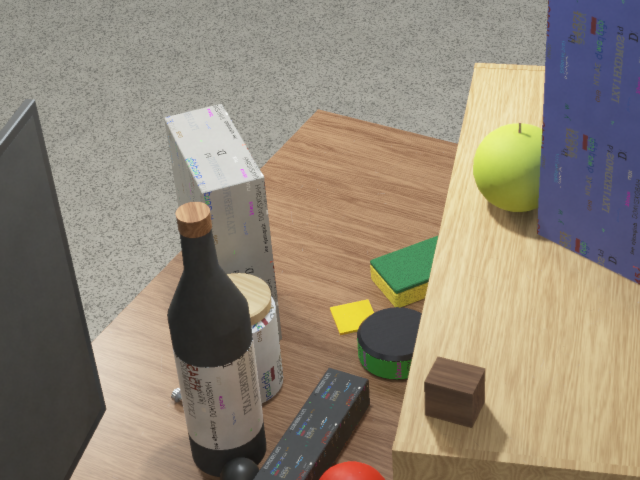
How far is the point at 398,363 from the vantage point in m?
1.381

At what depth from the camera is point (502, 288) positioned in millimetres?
1016

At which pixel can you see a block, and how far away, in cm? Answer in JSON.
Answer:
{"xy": [454, 391], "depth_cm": 88.9}

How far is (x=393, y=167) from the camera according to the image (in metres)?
1.708

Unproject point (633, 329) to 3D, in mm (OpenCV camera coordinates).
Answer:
(230, 66, 971)

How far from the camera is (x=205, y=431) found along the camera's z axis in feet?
4.175

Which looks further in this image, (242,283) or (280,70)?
(280,70)

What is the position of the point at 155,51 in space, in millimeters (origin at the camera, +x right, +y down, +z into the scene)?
(-444, -509, 3571)

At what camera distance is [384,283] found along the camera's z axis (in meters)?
1.496

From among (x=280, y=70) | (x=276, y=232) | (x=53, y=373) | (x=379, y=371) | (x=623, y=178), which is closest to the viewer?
(x=623, y=178)

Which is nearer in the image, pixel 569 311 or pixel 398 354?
pixel 569 311

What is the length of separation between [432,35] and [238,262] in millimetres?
2273

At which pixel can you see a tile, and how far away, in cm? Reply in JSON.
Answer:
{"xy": [350, 315], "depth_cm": 148.2}

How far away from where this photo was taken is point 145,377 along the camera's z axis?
142.9 centimetres

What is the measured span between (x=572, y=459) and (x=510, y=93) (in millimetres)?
455

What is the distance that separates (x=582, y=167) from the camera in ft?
3.252

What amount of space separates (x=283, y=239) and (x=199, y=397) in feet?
1.297

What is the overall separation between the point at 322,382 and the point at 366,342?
0.250 ft

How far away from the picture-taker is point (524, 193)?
1.052 m
